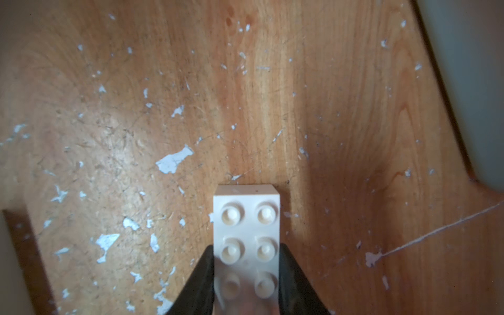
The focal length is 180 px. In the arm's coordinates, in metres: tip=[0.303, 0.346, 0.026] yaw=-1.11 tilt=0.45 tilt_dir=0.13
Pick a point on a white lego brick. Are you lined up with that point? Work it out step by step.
White lego brick: pixel (247, 218)
Where the gripper would land: (248, 255)
Error right in the image: about -0.002 m
Error up in the image: about 0.022 m
Image right, in the arm's axes = (cos(yaw), sin(yaw)) = (cos(-1.11), sin(-1.11)) = (0.445, -0.896)
Image up, in the arm's axes = (-sin(yaw), cos(yaw)) = (0.896, 0.445)
Move = error right * image right + error up * image up = -0.002 * (0.445, -0.896) + 0.022 * (0.896, 0.445) = (0.019, 0.012) m
New position = tip + move = (0.303, 0.346) + (0.019, 0.012) = (0.322, 0.358) m
Distance to move = sqrt(0.019^2 + 0.012^2) = 0.022 m
Lined up (within 0.02 m)? 0.022 >= 0.02, so no
